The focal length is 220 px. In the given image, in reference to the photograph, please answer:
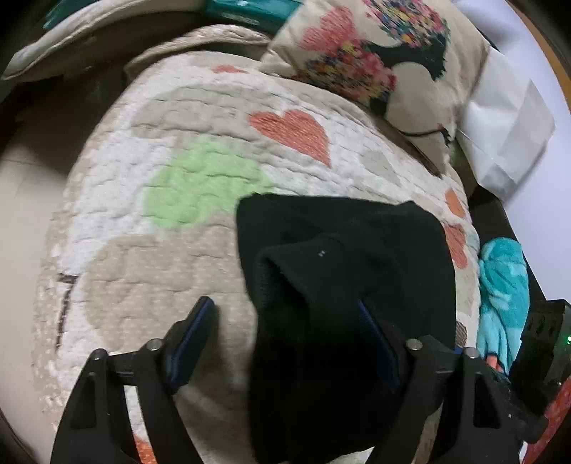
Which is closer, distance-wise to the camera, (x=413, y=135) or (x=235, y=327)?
(x=235, y=327)

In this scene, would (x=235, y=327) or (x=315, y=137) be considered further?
(x=315, y=137)

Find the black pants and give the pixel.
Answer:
(343, 278)

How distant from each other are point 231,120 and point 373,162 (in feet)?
0.58

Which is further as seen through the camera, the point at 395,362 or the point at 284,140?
the point at 284,140

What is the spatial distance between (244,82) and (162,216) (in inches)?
7.11

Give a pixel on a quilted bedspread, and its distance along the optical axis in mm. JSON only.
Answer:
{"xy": [185, 136], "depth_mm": 155}

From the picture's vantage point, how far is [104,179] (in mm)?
120

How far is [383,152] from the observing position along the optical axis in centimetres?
27.1

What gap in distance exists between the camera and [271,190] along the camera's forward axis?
172 millimetres

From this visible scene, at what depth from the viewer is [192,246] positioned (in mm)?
130

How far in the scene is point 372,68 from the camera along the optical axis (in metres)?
0.20

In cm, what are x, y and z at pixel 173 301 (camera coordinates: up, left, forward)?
(-3.6, 6.6, 11.5)

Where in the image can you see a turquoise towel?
[503, 285]

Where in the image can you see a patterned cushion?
(378,60)

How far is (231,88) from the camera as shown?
19.0 cm

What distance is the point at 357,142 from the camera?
0.823 ft

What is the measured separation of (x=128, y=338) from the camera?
95 millimetres

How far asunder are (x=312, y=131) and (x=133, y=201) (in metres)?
0.19

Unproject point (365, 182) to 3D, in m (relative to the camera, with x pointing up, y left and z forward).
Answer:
(0.064, -0.090, 0.226)

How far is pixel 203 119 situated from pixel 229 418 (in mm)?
232
